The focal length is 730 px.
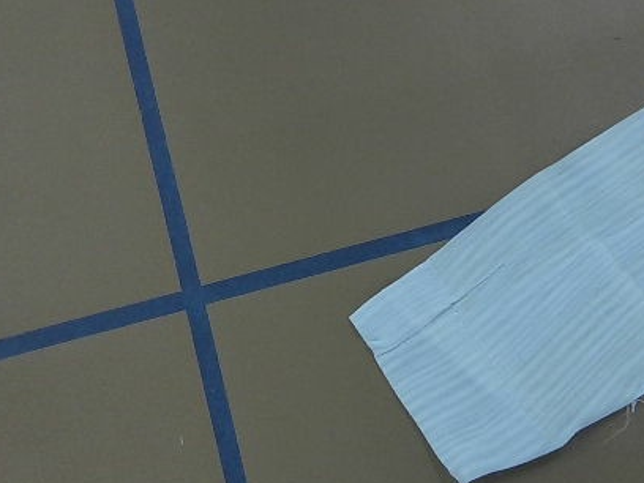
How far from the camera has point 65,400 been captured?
36.7 centimetres

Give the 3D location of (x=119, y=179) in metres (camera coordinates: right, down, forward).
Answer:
(-0.104, -0.032, 0.391)

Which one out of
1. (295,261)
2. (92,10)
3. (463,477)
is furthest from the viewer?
(92,10)

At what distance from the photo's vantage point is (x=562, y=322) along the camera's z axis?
0.36m

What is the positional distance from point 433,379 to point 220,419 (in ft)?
0.35

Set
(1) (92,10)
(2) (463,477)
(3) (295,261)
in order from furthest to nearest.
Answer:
(1) (92,10) > (3) (295,261) > (2) (463,477)

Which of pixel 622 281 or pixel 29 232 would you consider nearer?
pixel 622 281

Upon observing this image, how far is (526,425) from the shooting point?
0.35 meters

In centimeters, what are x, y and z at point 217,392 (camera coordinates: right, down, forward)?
(-5.1, 7.4, 36.4)

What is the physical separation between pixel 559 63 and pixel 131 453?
29.9 cm

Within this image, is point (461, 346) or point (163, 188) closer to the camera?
point (461, 346)

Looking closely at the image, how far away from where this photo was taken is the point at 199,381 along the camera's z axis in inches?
14.41

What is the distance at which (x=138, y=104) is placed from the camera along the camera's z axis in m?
0.40

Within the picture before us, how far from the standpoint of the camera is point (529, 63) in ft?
1.29

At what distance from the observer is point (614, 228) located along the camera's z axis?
0.37m

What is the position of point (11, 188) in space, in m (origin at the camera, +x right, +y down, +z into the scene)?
(-0.158, -0.027, 0.393)

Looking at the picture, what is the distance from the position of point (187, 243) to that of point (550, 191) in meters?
0.19

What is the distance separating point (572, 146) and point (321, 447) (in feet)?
0.67

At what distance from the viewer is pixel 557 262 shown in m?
0.37

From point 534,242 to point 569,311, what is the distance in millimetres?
39

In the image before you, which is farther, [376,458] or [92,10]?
[92,10]

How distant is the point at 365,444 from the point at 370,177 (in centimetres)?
13.6

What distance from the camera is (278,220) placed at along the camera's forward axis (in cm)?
38.2
